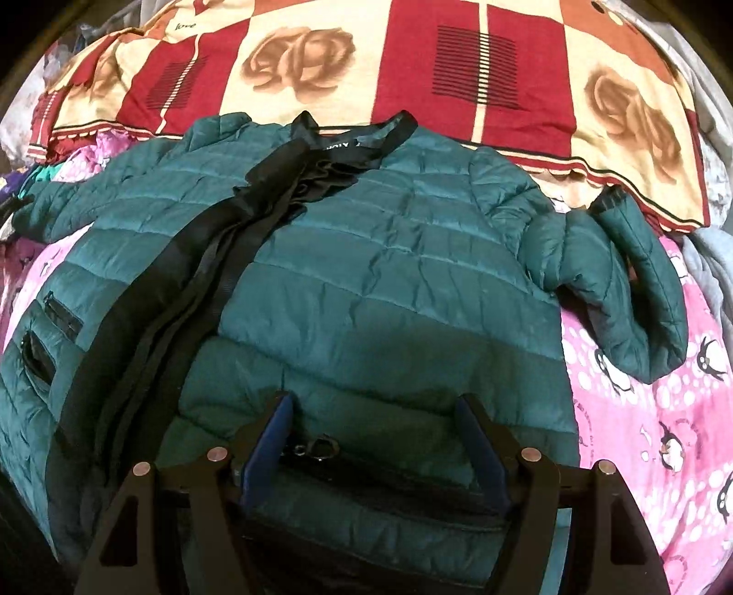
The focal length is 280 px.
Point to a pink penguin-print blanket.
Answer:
[651,412]

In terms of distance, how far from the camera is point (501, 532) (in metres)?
0.09

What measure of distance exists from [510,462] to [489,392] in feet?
0.19

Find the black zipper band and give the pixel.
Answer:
(202, 275)

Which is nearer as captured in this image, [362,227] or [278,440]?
[278,440]

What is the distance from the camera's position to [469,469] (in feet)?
0.34

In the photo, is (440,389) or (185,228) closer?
(440,389)

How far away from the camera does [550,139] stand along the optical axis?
0.25 m

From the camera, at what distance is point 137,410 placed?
0.09 m

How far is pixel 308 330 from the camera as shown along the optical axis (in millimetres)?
127

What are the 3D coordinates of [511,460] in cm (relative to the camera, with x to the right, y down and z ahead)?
(4.1, 4.0, 6.8)

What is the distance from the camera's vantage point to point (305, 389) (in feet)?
0.37

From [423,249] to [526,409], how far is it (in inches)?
4.57

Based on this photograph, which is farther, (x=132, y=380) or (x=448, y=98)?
(x=448, y=98)

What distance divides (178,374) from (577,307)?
0.954 ft

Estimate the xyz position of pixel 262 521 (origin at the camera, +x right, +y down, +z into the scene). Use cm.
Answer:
(-4.1, 7.5, 8.3)

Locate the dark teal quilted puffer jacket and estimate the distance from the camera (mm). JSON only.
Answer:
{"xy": [376, 275], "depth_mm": 154}

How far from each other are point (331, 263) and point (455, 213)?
12.4 cm

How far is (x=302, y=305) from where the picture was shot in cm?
13.4

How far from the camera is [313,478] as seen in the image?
0.10 meters
